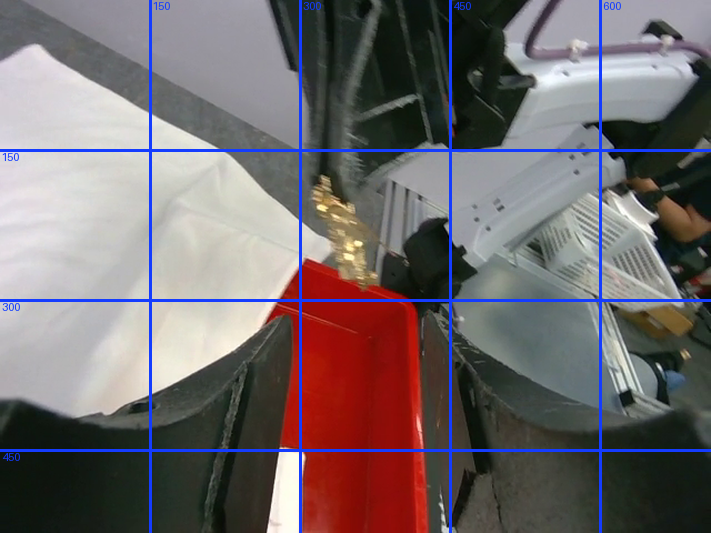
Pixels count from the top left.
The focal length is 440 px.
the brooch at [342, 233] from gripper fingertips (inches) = 1.2
